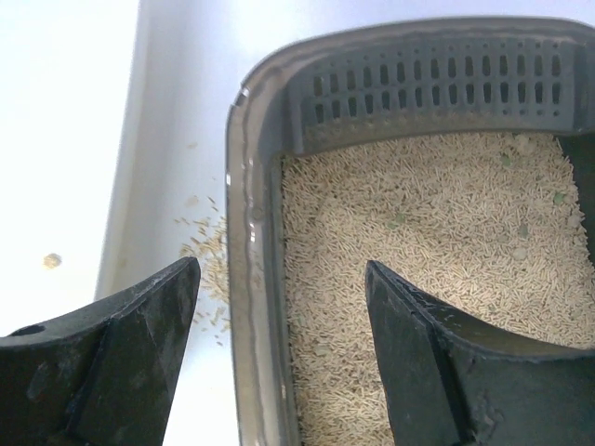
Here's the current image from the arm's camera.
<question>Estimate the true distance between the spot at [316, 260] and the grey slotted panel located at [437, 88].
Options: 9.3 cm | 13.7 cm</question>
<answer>13.7 cm</answer>
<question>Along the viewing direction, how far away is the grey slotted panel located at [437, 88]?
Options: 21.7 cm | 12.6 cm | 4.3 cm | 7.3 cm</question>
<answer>21.7 cm</answer>
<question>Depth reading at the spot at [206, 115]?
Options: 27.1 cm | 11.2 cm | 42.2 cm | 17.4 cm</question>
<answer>27.1 cm</answer>
